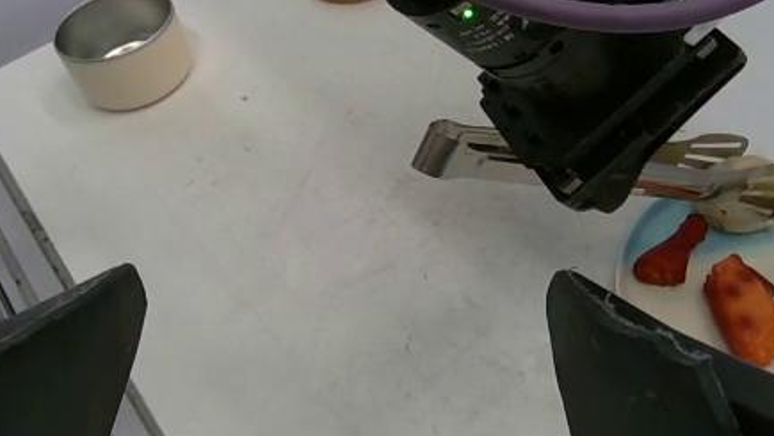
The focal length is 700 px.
Edge to edge, how wide is the food at [741, 296]? (Unit: m) Leave out the unit.
0.036
What is the true length of the food at [741, 296], not its size in pixels? (Unit: m) Leave out the unit.
0.068
Camera-to-plate range? (Unit: m) Leave out the unit.
0.459
